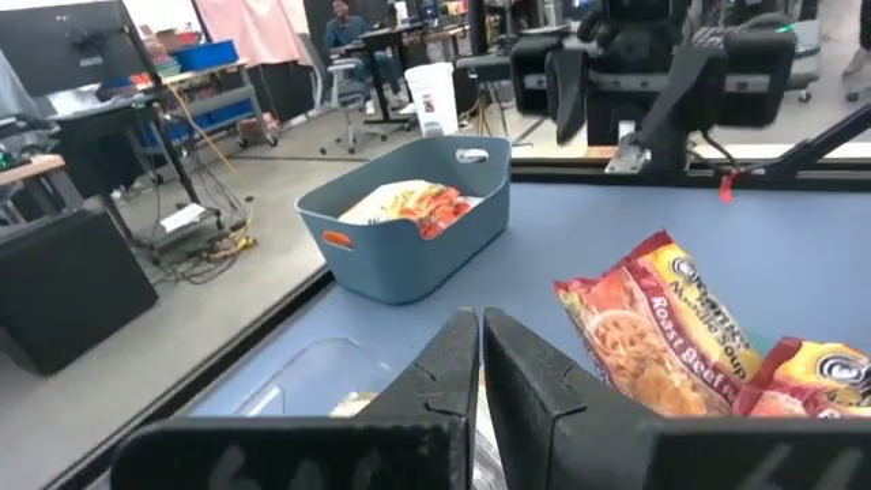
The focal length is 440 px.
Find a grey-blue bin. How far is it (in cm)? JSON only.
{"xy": [395, 266], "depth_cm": 48.4}
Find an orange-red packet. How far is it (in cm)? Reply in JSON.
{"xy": [667, 345], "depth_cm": 26.5}
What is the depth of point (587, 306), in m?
0.283
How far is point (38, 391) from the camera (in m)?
1.928
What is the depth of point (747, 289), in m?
0.430
